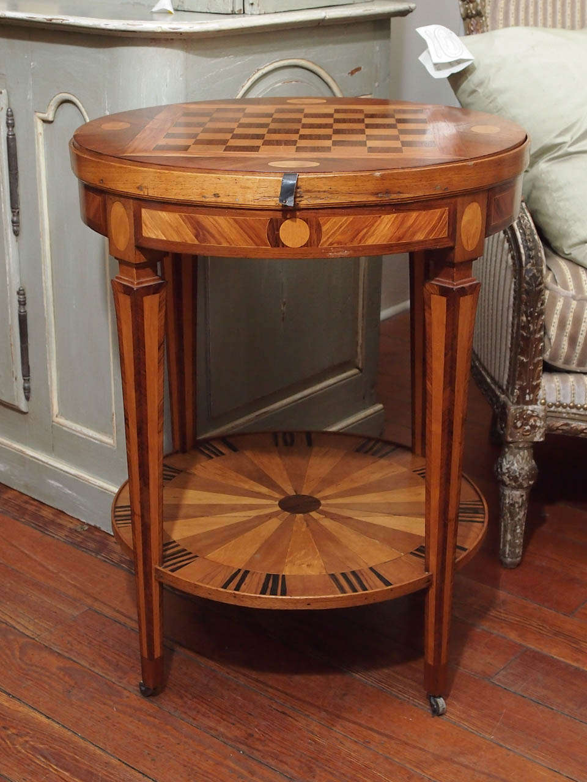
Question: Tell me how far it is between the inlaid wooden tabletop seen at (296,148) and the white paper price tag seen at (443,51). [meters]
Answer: 0.65

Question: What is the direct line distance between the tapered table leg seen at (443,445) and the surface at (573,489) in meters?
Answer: 0.90

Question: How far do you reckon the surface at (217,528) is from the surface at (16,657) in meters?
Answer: 0.36

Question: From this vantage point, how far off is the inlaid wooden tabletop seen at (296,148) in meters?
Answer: 1.90

